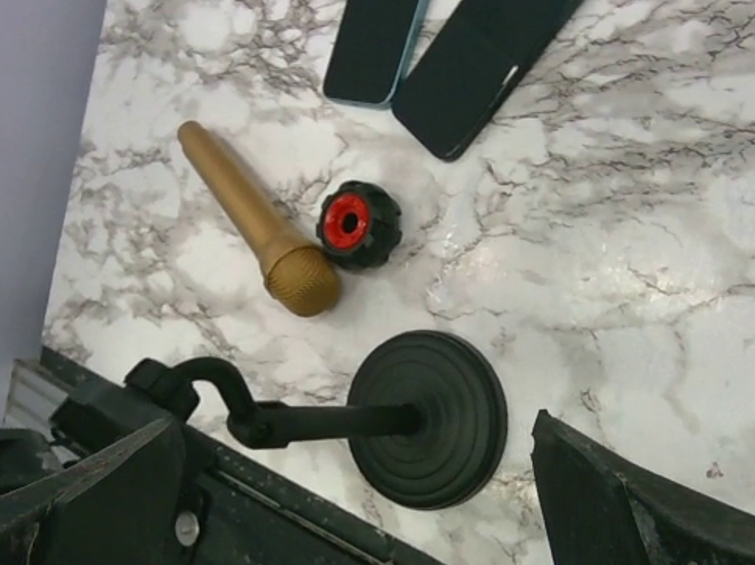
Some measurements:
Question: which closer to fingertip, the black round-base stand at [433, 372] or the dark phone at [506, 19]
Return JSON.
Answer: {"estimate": "black round-base stand"}

